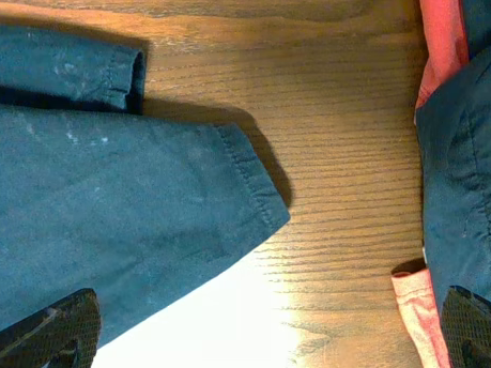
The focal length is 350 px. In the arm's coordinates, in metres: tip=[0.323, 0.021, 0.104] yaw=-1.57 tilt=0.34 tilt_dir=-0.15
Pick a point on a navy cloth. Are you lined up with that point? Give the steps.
Navy cloth: at (112, 202)
Going straight down, the gripper lands at: (258, 231)
Offset right in the picture ≈ -0.084 m
Offset up in the picture ≈ 0.017 m
Picture right, in the arm's axes = (cos(yaw), sin(yaw)) = (cos(-1.57), sin(-1.57)) = (0.001, -1.000)
Picture up, in the arm's axes = (-sin(yaw), cos(yaw)) = (1.000, 0.001)
Move = offset right × picture right + offset up × picture up = -0.084 × (0.001, -1.000) + 0.017 × (1.000, 0.001) = (0.017, 0.084) m
New position = tip + move = (0.323, 0.021) + (0.017, 0.084) = (0.340, 0.105) m
Length of the move = √(0.017² + 0.084²) = 0.086 m
Lined up (within 0.02 m)? 0.086 ≥ 0.02, so no
